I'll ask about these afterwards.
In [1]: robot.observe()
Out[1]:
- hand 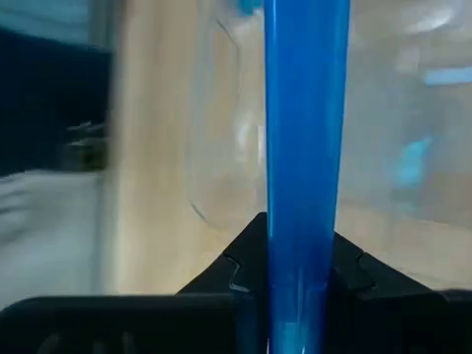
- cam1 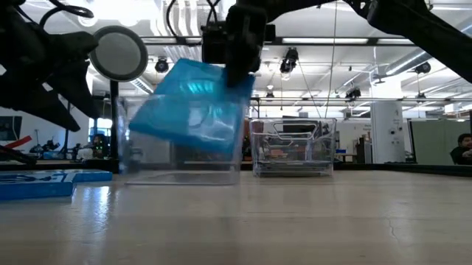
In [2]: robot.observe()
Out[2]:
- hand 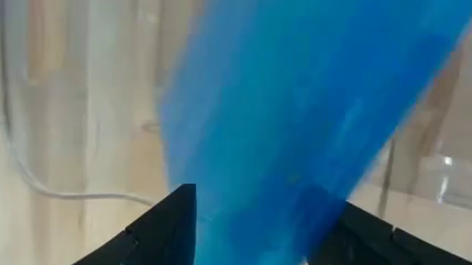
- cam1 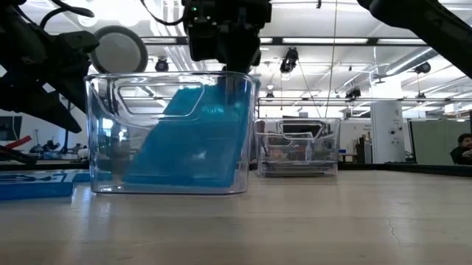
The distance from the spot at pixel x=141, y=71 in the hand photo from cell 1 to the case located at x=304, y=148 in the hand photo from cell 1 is 14.3 inches.
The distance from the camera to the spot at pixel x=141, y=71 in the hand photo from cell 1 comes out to 15.0 inches.
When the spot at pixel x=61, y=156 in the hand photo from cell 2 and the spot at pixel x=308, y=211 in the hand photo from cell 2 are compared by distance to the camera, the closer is the spot at pixel x=308, y=211 in the hand photo from cell 2.
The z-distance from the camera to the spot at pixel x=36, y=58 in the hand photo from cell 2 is 10.7 inches.
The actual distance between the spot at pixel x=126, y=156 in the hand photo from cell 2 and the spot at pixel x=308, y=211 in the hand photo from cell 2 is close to 7.4 inches.
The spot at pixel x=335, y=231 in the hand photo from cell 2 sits 3.4 inches from the camera.
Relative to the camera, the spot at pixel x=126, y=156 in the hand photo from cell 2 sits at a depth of 10.0 inches.
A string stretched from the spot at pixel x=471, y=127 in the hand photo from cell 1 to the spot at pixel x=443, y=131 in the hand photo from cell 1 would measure 0.6 inches.
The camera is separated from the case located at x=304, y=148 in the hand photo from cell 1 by 2.3 inches.
